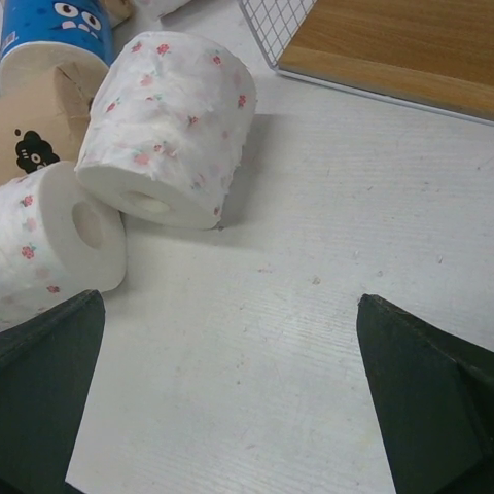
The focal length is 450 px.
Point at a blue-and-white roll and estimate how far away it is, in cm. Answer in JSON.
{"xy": [55, 31], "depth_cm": 40.2}
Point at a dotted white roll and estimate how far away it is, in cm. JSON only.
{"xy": [34, 251], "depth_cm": 31.7}
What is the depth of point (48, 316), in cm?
11.5
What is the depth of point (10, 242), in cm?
31.7
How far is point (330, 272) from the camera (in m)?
0.31
